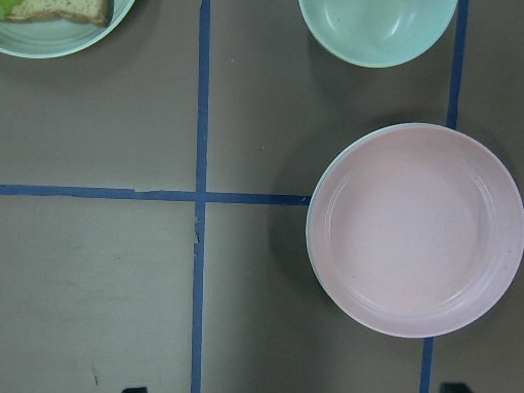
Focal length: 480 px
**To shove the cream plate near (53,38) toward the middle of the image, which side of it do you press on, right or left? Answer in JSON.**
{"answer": "left"}

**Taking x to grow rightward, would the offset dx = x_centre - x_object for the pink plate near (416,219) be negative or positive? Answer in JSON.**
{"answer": "negative"}

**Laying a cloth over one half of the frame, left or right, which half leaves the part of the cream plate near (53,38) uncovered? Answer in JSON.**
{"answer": "right"}

